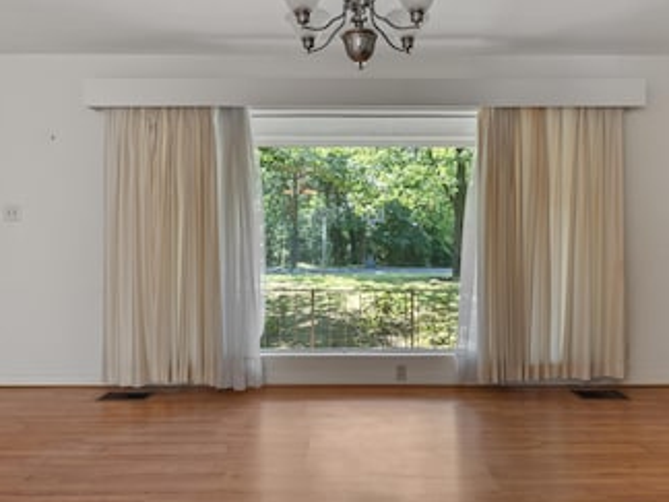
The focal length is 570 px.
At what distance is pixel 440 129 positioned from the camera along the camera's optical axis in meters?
4.34

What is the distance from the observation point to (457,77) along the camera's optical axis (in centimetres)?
417

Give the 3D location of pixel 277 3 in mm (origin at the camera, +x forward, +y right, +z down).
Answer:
(3264, -317, -1425)

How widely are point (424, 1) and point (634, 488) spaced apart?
7.55 feet

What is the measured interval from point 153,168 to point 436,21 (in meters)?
2.24

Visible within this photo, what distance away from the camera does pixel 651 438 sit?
10.3 ft

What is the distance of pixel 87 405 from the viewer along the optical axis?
155 inches

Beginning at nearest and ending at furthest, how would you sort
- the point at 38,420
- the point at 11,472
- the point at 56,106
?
the point at 11,472 < the point at 38,420 < the point at 56,106

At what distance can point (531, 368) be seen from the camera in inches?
163

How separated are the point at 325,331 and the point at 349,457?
64.4 inches

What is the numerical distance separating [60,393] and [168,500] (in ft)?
7.00

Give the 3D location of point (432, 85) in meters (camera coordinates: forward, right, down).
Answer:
(4.14, 0.73, -1.22)

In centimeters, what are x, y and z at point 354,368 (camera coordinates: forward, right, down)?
(437, 16, 89)

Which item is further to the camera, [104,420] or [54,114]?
[54,114]

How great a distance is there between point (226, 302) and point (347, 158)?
1.45 metres

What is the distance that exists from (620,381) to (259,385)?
8.82 feet

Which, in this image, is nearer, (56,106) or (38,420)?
(38,420)

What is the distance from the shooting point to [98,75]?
4334 millimetres

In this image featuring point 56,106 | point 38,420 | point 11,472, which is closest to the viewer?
point 11,472

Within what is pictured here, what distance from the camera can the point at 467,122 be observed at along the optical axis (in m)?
4.31

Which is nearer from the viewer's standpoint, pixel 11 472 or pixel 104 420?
pixel 11 472

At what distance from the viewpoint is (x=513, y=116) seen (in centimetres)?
412

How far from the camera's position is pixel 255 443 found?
3.19m
